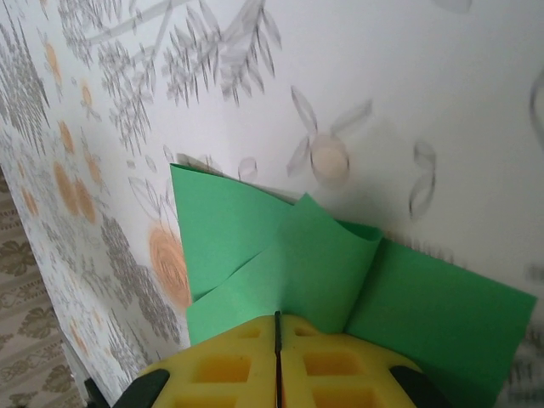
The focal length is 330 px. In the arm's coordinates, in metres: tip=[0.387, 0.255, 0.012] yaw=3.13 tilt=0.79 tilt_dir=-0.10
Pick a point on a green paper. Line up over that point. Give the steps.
Green paper: at (293, 278)
Going straight down, the gripper lands at: (282, 327)
Gap right in the image ≈ 0.007 m
Gap up in the image ≈ 0.021 m
Image right, in the arm's axes = (cos(yaw), sin(yaw)) = (cos(3.13), sin(3.13)) = (-1.000, 0.012)
Image up, in the arm's axes = (-sin(yaw), cos(yaw)) = (-0.012, -1.000)
Move = gap right × image right + gap up × image up = 0.007 × (-1.000, 0.012) + 0.021 × (-0.012, -1.000) = (-0.007, -0.021) m
Goal = tip + move = (0.387, 0.255) + (-0.007, -0.021) = (0.380, 0.234) m
Length of the move = √((-0.007)² + (-0.021)²) = 0.022 m
Lined up to begin with (within 0.02 m)? 0.022 ≥ 0.02, so no
